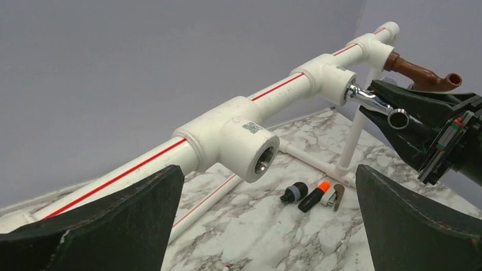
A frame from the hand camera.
**Question:** How far away is the reddish-brown tap from the hand's fingertips? Measure in inches.
**Answer:** 12.9in

